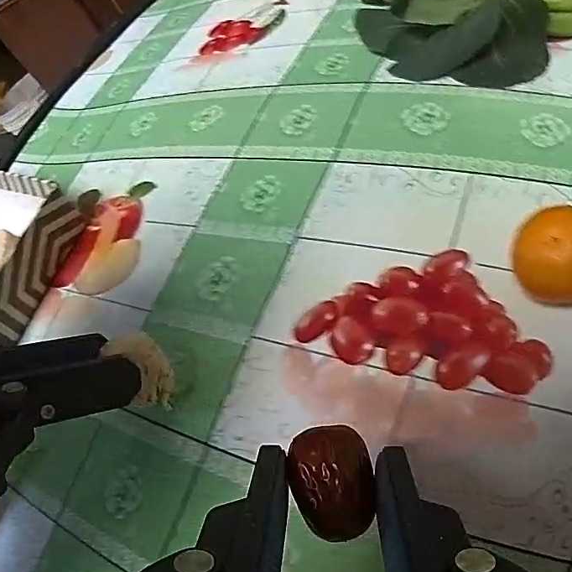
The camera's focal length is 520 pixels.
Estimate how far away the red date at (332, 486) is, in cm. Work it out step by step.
True size ≈ 2.8 cm
Endpoints: (319, 425), (344, 541)
Size in pixels = sqrt((344 - 319)^2 + (541 - 425)^2) = 119 px
Depth = focal length * true size / size in pixels = 520 * 2.8 / 119 = 12.2 cm
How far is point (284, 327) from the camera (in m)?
0.205
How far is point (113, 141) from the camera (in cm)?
32.3
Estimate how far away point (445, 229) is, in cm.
20.1
